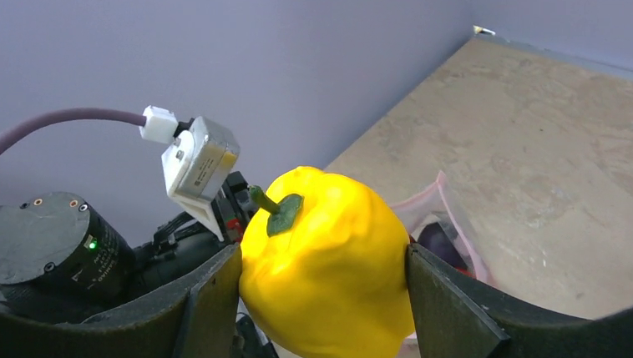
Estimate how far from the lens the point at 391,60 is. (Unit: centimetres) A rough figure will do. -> 75 cm or so.
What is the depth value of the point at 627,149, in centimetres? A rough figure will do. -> Looks like 49 cm.
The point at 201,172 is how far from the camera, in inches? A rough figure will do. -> 9 in or so.
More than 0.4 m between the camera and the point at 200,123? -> no
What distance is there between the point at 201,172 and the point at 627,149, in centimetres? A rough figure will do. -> 58 cm or so.
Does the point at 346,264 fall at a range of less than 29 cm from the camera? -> yes
